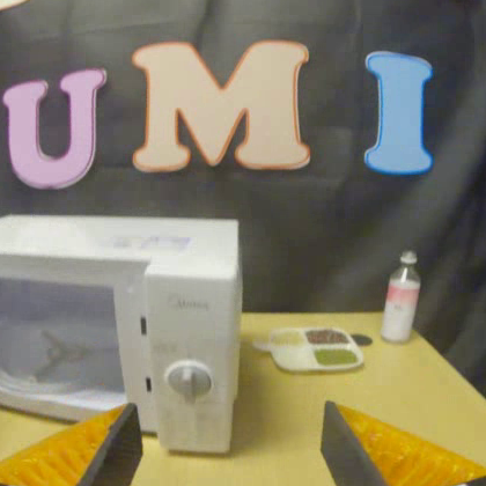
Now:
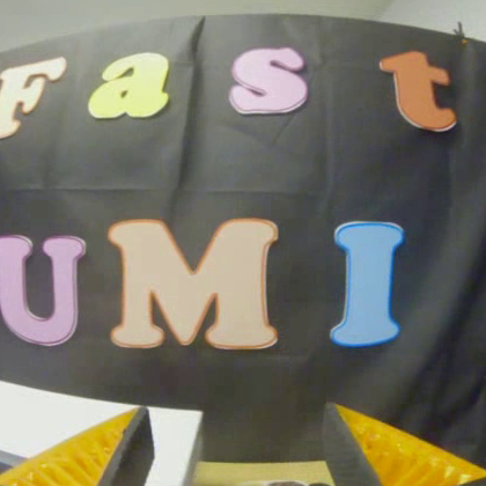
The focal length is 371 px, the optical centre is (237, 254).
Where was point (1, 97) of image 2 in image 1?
out of view
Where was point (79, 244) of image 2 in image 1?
[99, 74]
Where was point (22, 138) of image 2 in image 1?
[37, 0]
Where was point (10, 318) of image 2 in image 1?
[21, 165]
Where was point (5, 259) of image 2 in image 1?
[17, 107]
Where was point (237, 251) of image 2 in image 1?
[268, 70]
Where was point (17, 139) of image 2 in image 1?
[32, 2]
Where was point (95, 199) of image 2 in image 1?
[116, 36]
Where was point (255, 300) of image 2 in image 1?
[287, 116]
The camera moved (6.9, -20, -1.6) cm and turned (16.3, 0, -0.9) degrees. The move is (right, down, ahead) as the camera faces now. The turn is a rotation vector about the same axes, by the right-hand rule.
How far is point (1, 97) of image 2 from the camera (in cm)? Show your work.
Same point in image 1: out of view, so can't triangulate
Depth ≈ 78.2 cm
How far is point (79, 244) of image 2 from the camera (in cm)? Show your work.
Same point in image 1: (99, 74)
Lens distortion: too large to triangulate
Depth ≈ 76.7 cm
